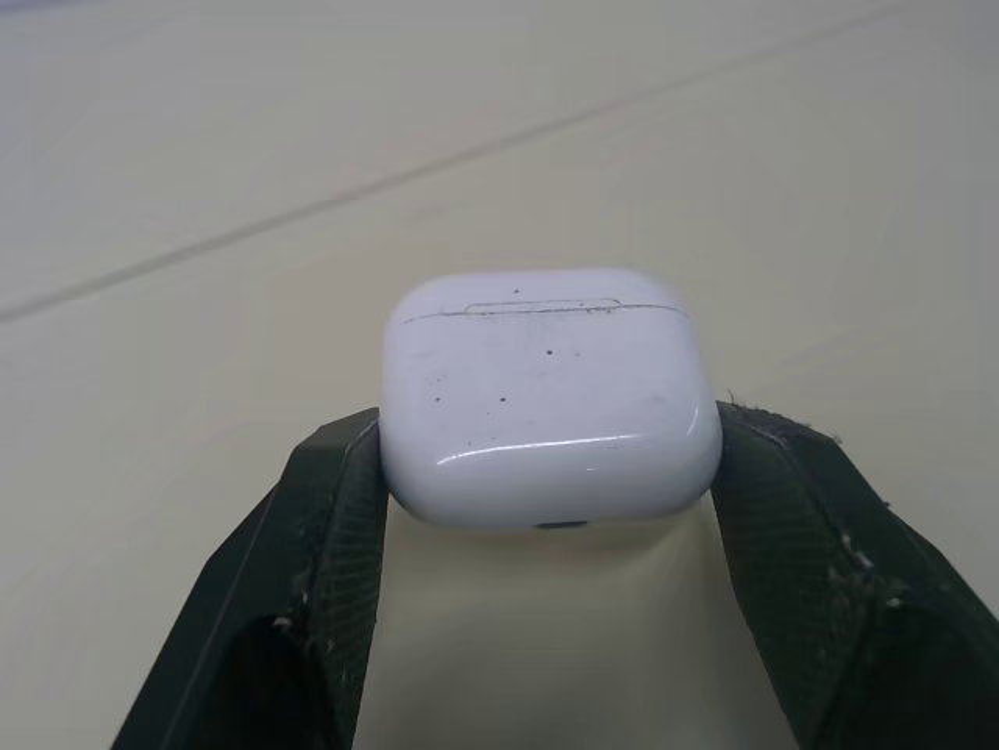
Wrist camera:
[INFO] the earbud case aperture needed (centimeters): 4.7
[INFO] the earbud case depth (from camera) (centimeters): 8.4
